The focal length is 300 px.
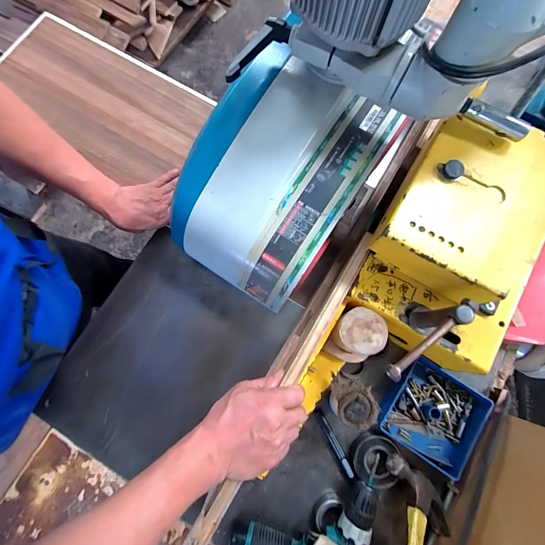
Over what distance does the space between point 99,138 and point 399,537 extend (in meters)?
0.889

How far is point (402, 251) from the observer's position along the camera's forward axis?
13.88 inches

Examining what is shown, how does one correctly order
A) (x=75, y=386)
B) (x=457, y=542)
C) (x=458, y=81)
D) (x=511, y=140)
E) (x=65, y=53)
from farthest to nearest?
(x=65, y=53), (x=75, y=386), (x=457, y=542), (x=511, y=140), (x=458, y=81)

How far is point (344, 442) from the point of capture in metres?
0.489

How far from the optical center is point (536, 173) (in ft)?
1.181

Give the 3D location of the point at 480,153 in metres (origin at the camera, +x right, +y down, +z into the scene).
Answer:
(0.257, -0.147, 0.367)

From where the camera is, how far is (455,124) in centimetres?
37.4

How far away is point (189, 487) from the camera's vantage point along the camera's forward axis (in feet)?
1.013

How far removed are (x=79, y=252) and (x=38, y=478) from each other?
1.343 feet

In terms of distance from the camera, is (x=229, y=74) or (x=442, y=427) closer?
(x=229, y=74)

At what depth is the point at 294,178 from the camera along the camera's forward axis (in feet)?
1.377

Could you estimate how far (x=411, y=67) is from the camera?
1.087ft

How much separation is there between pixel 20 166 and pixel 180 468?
1.412ft

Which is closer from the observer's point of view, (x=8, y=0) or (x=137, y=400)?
(x=137, y=400)

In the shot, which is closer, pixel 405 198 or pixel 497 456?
pixel 405 198

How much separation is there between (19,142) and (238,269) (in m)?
0.318

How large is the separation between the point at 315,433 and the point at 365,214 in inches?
14.82

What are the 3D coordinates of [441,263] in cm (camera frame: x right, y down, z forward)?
(19.2, -1.1, 33.6)

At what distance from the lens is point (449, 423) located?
493mm

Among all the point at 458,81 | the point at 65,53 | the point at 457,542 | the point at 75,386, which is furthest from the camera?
the point at 65,53

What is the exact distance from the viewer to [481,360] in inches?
15.32

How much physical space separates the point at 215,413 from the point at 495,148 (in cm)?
47.4

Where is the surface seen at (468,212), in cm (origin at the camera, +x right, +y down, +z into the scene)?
(23.1, -7.1, 35.0)
